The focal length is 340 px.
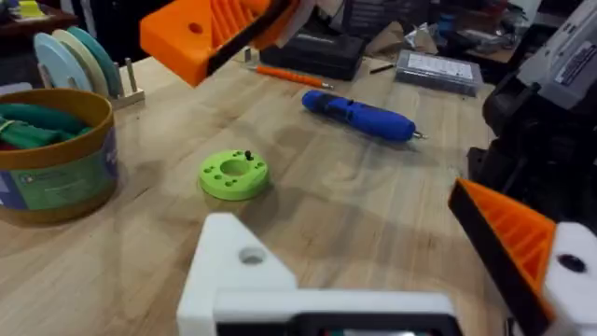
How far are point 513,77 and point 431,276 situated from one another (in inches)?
10.00

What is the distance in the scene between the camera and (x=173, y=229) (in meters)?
0.37

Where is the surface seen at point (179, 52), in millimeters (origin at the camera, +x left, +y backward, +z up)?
(62, -181, 63)

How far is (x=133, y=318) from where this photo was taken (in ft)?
0.93

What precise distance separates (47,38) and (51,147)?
0.921ft

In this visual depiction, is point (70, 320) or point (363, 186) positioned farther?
point (363, 186)

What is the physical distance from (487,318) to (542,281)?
195 millimetres

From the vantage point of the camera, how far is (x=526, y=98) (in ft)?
1.19

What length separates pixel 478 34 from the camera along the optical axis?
1.34 metres

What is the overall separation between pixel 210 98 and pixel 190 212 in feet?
1.01

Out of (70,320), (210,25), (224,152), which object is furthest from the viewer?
(224,152)

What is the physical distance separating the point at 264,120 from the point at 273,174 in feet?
0.51

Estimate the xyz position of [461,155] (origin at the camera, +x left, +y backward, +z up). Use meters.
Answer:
(-0.271, -0.557, 0.026)

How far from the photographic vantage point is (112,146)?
1.214 feet

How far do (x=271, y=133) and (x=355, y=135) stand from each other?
143mm

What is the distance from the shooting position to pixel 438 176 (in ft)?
1.64

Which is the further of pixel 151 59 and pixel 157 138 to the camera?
pixel 151 59

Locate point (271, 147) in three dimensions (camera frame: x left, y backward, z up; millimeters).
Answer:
(37, -521, 37)

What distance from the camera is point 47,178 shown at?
0.32 metres

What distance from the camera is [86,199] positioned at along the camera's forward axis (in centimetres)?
35.8

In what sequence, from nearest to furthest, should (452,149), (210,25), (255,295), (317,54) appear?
(255,295), (210,25), (452,149), (317,54)

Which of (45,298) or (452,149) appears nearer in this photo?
(45,298)

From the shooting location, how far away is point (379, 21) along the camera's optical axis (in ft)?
4.55
